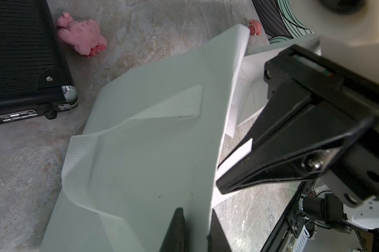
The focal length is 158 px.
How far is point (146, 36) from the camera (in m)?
0.350
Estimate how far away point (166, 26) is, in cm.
38.4
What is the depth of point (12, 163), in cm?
21.1
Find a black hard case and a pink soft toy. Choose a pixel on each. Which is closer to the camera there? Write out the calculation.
Black hard case: pixel (15, 53), depth ≈ 19.3 cm
Pink soft toy: pixel (81, 35), depth ≈ 25.4 cm
Depths: 19.3 < 25.4
Closer: black hard case
